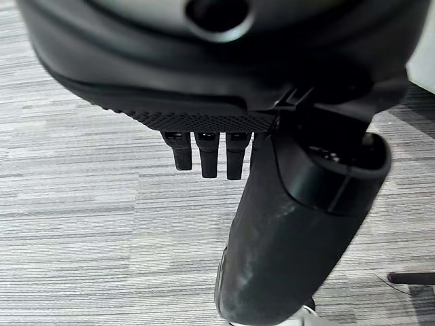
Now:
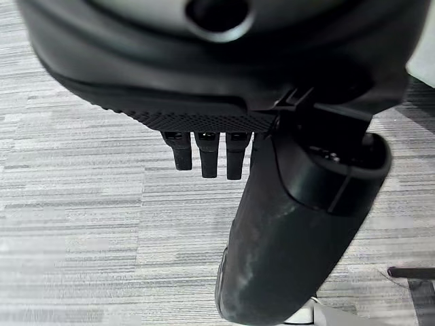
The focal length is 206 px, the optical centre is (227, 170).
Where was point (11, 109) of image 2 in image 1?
[6, 118]
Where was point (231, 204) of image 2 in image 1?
[227, 210]
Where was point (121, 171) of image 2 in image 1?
[114, 178]
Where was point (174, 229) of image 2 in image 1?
[168, 237]
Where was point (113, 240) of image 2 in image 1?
[106, 248]
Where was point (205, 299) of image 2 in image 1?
[200, 309]
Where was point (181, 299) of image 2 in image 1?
[174, 309]
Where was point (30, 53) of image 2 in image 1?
[25, 64]
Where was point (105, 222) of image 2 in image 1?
[97, 230]
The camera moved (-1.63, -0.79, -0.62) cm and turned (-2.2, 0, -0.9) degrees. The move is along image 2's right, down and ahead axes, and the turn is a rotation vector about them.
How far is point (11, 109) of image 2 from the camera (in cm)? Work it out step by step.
Same point in image 1: (6, 118)
Lens distortion: small
Without the rotation = (6, 118) rotated by (2.2, 0, 0.9) degrees = (5, 106)
Parallax in x = 5 - 11 = -6 px, too small to triangulate
Depth by eye ≈ 72.4 cm
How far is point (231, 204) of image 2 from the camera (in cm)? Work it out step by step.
Same point in image 1: (227, 210)
Lens distortion: small
Without the rotation = (227, 210) rotated by (2.2, 0, 0.9) degrees = (226, 202)
Parallax in x = 226 - 231 = -5 px, too small to triangulate
Depth by eye ≈ 60.7 cm
